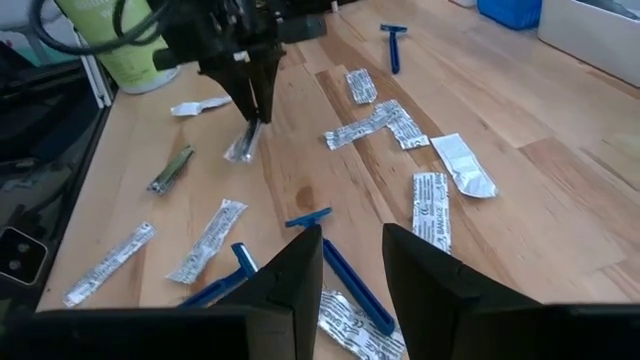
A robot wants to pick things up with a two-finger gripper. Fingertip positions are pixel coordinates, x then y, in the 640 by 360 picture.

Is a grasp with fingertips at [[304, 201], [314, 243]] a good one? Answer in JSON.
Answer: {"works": true}

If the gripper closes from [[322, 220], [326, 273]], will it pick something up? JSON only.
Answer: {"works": false, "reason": "finger_hits_object"}

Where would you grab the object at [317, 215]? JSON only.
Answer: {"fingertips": [[306, 209], [312, 233]]}

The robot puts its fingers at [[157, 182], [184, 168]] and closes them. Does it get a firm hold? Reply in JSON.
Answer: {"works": false, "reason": "slips"}

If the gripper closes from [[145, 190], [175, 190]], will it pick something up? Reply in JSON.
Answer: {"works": true}

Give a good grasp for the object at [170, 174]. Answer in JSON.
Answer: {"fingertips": [[145, 179], [193, 176]]}

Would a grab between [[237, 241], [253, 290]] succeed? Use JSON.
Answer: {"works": true}

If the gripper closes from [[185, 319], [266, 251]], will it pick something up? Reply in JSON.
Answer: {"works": true}

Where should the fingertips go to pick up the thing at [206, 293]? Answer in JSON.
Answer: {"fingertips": [[172, 304], [271, 252]]}

